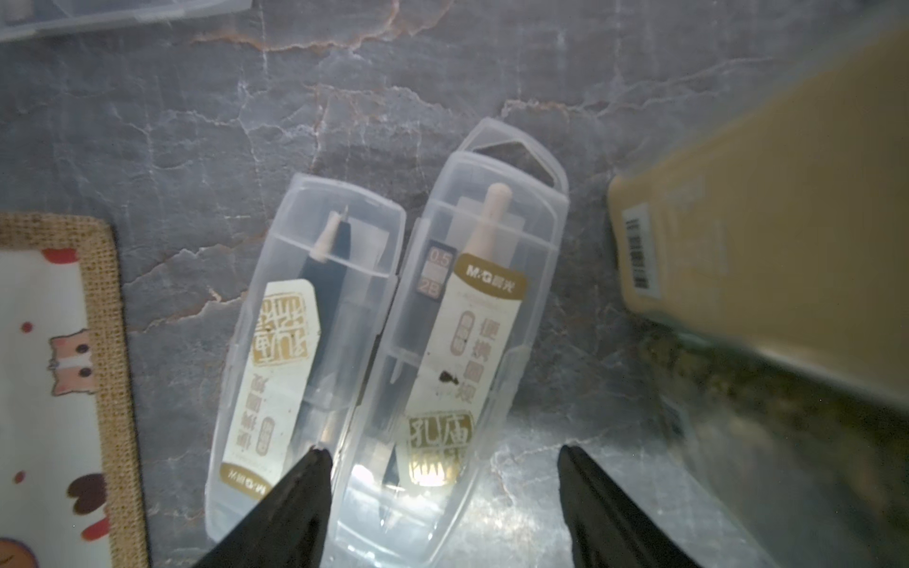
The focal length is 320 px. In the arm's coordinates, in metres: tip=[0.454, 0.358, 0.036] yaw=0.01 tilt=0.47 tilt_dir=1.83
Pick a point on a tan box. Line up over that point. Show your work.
Tan box: pixel (768, 236)
Going straight down, the gripper lands at: (448, 456)
Gap right in the image ≈ 0.053 m
Gap up in the image ≈ 0.057 m
Image right, in the arm's axes = (cos(yaw), sin(yaw)) = (cos(0.01), sin(0.01)) = (1.000, 0.010)
Image up, in the arm's axes = (-sin(yaw), cos(yaw)) = (-0.010, 1.000)
Move = gap right × image right + gap up × image up = 0.053 × (1.000, 0.010) + 0.057 × (-0.010, 1.000) = (0.052, 0.058) m
New position = tip + move = (0.454, 0.358) + (0.052, 0.058) = (0.506, 0.416) m
Distance to move = √(0.052² + 0.058²) = 0.078 m
Lined up already (within 0.02 m)? 0.078 ≥ 0.02, so no
